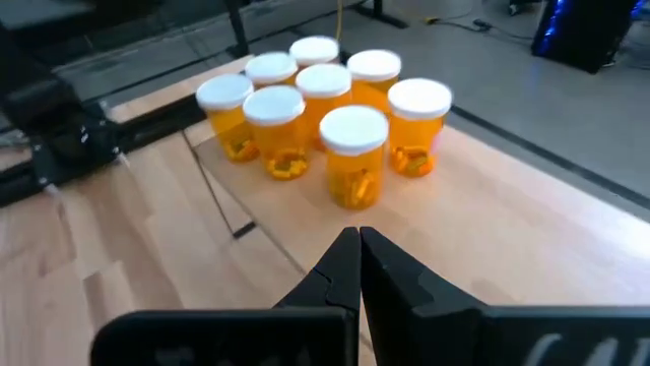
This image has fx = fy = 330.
The front-to-back separation from the shelf located at (508, 234) back to the point at (437, 33) is 2.647 m.
The depth of the point at (377, 98) is 0.278 m.
The z-distance from the camera to the point at (216, 20) is 3.338 m.
Between the point at (429, 23) and the point at (167, 204), the one that lies farther from the camera is the point at (429, 23).
